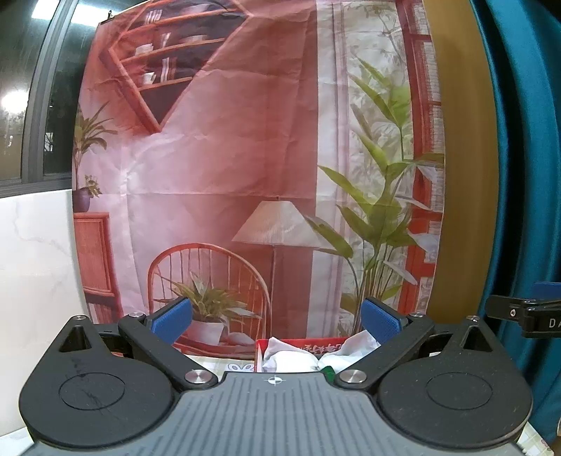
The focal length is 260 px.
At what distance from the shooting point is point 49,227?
0.75 m

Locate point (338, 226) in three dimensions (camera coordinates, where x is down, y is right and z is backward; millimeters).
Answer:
(-28, 171, -688)

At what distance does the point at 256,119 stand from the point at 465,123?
2.209 feet

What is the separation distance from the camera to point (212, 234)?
72.0 cm

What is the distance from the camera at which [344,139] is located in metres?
0.64

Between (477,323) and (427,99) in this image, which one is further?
(427,99)

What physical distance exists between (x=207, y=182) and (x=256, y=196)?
0.470 feet

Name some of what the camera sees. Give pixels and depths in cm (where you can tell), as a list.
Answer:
- white marble wall [35, 263]
- dark window [32, 88]
- white bundles [288, 358]: 51.1 cm

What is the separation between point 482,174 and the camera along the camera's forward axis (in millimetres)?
645

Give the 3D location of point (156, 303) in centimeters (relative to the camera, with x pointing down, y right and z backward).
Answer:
(21.9, -39.1, -78.3)

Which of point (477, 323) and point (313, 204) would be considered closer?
point (477, 323)

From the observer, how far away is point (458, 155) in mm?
644

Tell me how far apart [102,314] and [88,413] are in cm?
101.5

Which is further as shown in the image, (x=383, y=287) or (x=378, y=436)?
(x=383, y=287)

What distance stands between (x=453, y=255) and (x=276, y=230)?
0.57 meters

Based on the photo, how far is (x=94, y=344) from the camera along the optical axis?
65 millimetres

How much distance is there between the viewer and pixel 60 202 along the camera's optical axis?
0.78 metres

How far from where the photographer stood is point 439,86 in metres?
0.58
